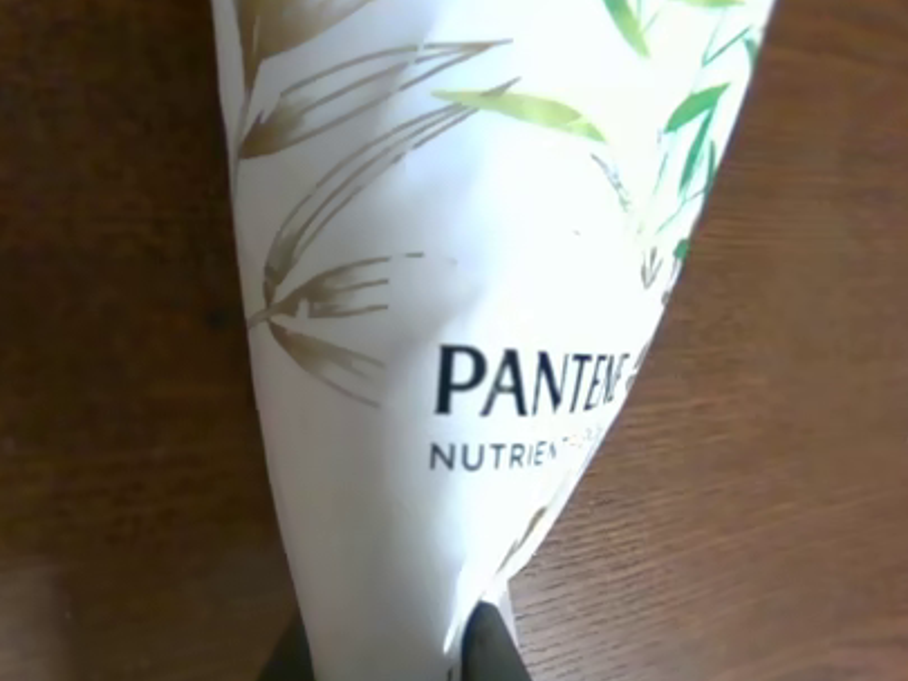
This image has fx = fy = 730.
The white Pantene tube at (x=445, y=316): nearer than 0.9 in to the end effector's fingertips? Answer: No
